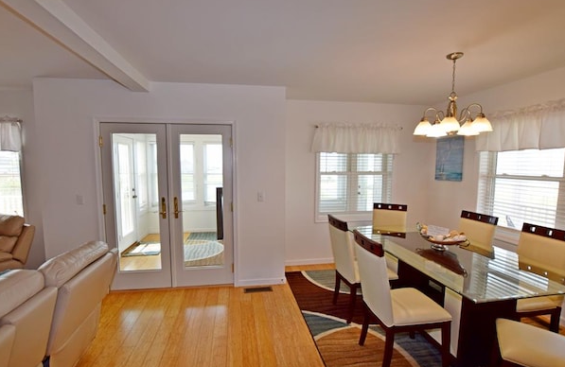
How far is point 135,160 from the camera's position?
312 centimetres

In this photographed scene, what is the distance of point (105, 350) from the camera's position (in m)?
2.14

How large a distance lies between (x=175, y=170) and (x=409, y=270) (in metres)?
2.77

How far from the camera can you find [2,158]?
11.5 feet

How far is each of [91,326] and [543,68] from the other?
4.64m

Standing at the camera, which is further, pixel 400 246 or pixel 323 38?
pixel 400 246

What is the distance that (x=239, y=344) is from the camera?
7.35 feet

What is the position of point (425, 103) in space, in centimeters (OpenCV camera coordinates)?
(219, -123, 417)

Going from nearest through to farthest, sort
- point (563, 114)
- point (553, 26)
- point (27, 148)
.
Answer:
point (553, 26) < point (563, 114) < point (27, 148)

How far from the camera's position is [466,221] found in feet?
9.90

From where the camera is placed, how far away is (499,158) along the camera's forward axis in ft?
11.1

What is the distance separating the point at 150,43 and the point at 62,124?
1.67 metres

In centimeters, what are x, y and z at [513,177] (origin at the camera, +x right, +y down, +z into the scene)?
(271, -7, 320)

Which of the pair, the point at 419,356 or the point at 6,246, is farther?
the point at 6,246

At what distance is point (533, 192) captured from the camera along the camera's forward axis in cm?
299

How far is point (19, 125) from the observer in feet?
11.4

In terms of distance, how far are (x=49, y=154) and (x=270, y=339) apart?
3.06m

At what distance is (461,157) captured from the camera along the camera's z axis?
3.80m

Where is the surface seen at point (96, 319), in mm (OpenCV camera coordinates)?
(-1480, 1078, 2055)

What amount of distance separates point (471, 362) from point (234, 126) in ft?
10.0

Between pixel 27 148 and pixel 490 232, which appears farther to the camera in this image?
pixel 27 148

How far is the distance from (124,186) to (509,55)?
4082mm

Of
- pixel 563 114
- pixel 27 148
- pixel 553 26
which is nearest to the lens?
pixel 553 26
